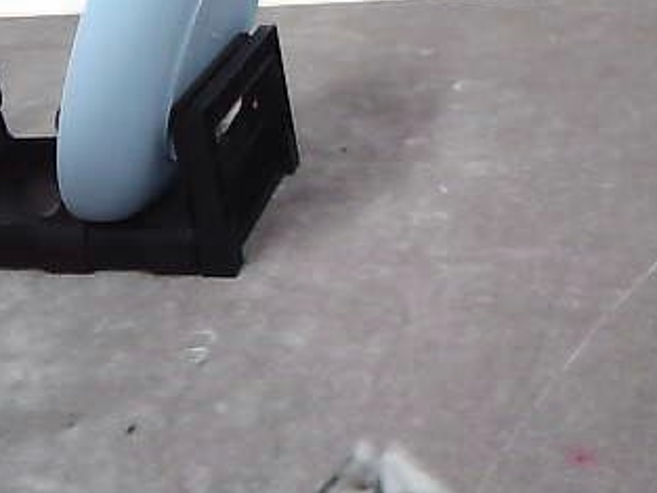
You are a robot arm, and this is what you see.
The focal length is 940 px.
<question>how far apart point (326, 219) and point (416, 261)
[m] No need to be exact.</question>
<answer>0.06 m</answer>
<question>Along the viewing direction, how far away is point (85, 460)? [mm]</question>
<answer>332 mm</answer>
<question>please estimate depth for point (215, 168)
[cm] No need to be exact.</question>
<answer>41 cm</answer>
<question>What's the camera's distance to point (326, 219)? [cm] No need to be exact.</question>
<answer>47 cm</answer>
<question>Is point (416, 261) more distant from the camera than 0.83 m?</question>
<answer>No</answer>
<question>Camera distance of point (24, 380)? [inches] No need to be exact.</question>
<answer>15 in</answer>
